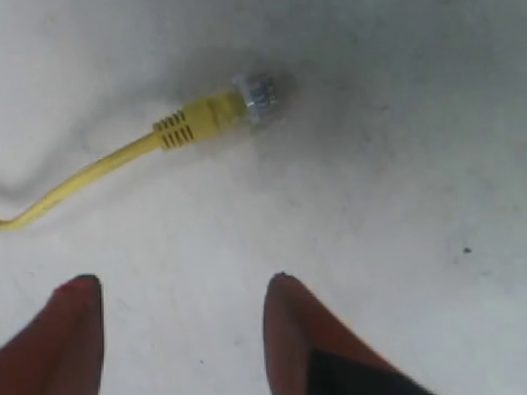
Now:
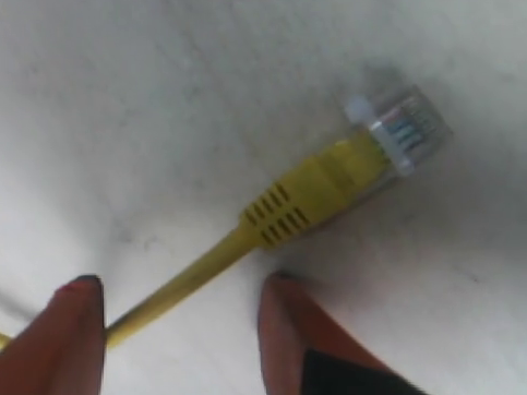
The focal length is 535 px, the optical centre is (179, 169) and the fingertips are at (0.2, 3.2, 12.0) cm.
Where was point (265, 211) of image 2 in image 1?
[169, 125]
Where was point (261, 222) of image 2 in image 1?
[165, 131]
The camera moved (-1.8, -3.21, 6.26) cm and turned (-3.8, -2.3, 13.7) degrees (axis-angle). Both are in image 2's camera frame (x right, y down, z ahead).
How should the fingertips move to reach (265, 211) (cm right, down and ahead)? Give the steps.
Match in image 1: (169, 125)
Lens distortion: small
With the camera's turn undone = (169, 125) rotated by (3.8, 2.3, -13.7) degrees = (176, 90)
Disparity in y = 90 − 211 = -121 px
Pixels from centre = 90 − 169 = -79 px
Depth = (focal length × move down − pixels from centre × move ahead) ÷ disparity = (535 × (-3.21) − (-79) × 6.26) ÷ (-121) = (-1717.35 − (-494.54)) ÷ (-121) = -1222.81 ÷ (-121) = 10.1 cm
Right of the camera = (x − centre x) × depth ÷ focal length = (265 − 179) × 10.1 ÷ 535 = 1.6 cm
Down from the camera = (y − centre y) × depth ÷ focal length = (211 − 169) × 10.1 ÷ 535 = 0.8 cm
Offset = (right, down, depth) − fingertips = (1.6, 0.8, 10.1) − (0.2, 3.2, 12.0) = (1.4, -2.4, -1.9) cm
Between the fingers? no
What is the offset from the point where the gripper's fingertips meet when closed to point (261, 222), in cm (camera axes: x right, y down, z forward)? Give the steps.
Match in image 1: (165, 131)
Lens distortion: small
With the camera's turn undone = (165, 131) rotated by (3.8, 2.3, -13.7) degrees = (173, 97)
Disparity in y = 97 − 222 = -125 px
Pixels from centre = 97 − 169 = -72 px
Depth = (focal length × move down − pixels from centre × move ahead) ÷ disparity = (535 × (-3.21) − (-72) × 6.26) ÷ (-125) = (-1717.35 − (-450.72)) ÷ (-125) = -1266.63 ÷ (-125) = 10.1 cm
Right of the camera = (x − centre x) × depth ÷ focal length = (261 − 179) × 10.1 ÷ 535 = 1.5 cm
Down from the camera = (y − centre y) × depth ÷ focal length = (222 − 169) × 10.1 ÷ 535 = 1.0 cm
Offset = (right, down, depth) − fingertips = (1.5, 1.0, 10.1) − (0.2, 3.2, 12.0) = (1.3, -2.2, -1.9) cm
Between the fingers? no
